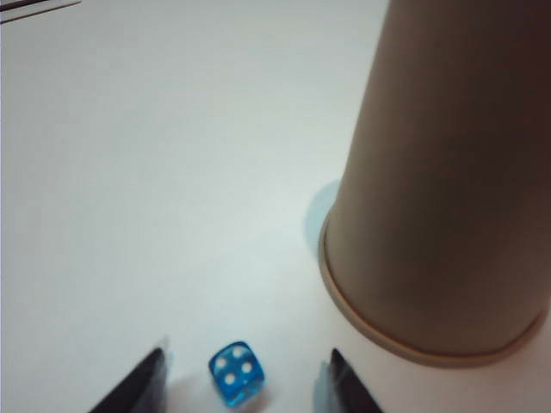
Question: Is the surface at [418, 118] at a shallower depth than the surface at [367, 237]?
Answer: Yes

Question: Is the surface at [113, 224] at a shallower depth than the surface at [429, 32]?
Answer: No

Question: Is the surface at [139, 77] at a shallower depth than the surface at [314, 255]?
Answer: No

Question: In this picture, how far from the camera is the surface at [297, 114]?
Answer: Maybe 7.5 in.

